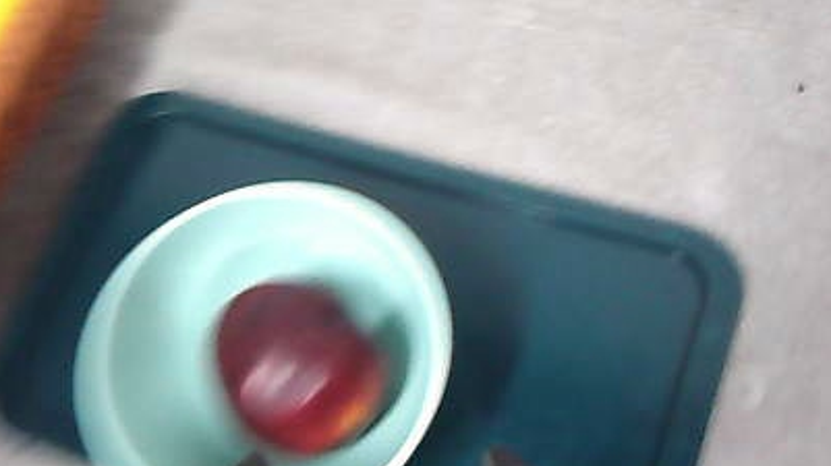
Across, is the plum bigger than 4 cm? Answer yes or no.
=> Yes.
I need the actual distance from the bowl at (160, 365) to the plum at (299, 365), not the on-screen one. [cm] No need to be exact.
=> The distance is about 6 cm.
